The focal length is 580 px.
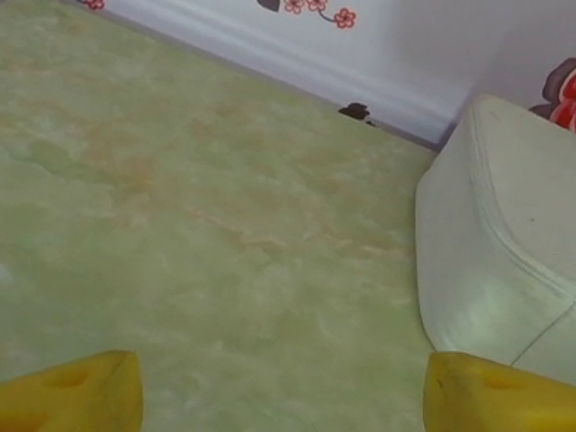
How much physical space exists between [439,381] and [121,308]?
24.4cm

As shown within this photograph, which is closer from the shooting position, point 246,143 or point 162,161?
point 162,161

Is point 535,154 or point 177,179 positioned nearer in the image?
point 177,179

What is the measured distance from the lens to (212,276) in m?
0.348

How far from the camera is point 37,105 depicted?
1.302ft

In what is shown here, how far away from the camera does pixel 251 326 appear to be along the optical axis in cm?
33.1

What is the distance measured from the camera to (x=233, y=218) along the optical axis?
392 millimetres

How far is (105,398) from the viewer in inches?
3.06

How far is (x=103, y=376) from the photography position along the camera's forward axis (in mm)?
81

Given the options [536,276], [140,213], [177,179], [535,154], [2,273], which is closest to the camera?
[2,273]

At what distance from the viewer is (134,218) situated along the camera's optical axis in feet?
1.168

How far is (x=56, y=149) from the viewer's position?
14.61 inches

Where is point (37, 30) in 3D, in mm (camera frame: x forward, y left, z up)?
(466, 210, 155)

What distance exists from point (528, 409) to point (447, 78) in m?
0.539

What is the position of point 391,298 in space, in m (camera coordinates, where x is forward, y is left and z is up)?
(0.397, -0.069, -0.055)

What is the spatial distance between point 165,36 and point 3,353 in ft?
1.259

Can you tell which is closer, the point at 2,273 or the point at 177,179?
the point at 2,273

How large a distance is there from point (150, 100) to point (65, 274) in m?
0.192

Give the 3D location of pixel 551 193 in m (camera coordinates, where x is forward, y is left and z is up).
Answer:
(0.393, -0.178, 0.015)

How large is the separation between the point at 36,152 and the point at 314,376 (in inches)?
8.65

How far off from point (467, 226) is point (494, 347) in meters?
0.073

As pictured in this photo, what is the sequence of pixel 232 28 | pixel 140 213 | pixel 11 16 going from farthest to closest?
pixel 232 28 > pixel 11 16 > pixel 140 213

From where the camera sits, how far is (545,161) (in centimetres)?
43.2
